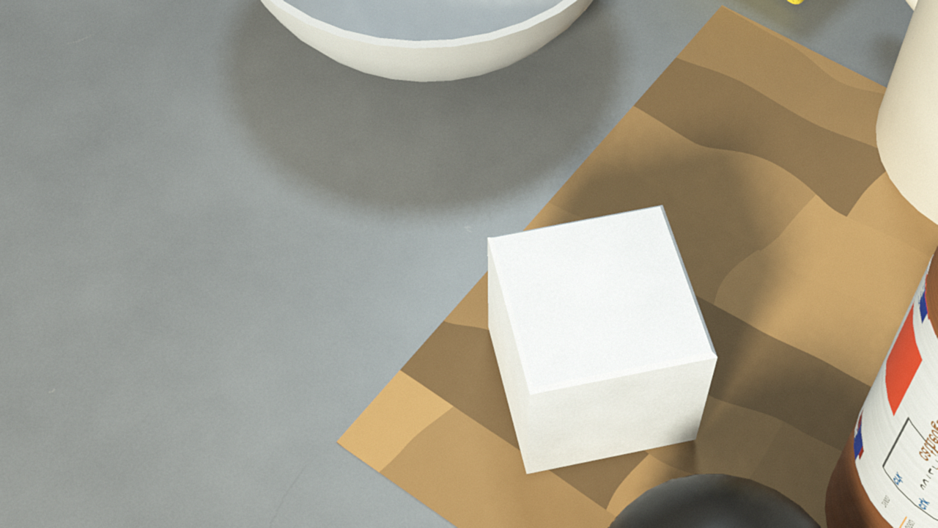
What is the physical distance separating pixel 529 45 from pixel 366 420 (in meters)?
0.13

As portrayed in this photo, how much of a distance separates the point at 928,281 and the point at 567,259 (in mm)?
112

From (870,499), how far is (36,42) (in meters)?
0.33

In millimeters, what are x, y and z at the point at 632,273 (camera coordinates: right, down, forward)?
(45, 3, 394)

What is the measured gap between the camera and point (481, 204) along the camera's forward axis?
0.47 m

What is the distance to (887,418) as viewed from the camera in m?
0.34

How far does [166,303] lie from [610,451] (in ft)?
0.49

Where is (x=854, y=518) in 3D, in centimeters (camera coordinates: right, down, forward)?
(10.4, 6.9, 38.2)

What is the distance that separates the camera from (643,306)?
0.39 meters

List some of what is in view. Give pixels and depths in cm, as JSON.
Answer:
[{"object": "block", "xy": [597, 338], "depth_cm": 38.2}]

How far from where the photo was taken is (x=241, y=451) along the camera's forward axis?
42.3cm

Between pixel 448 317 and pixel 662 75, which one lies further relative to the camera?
pixel 662 75

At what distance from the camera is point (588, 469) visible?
0.42m

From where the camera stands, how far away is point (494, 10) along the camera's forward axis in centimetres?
51.5

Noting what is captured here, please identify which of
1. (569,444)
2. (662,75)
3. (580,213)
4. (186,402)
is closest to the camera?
(569,444)

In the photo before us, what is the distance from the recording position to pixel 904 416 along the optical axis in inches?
13.16

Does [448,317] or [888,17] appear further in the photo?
[888,17]

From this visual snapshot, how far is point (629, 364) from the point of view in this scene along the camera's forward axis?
378 millimetres
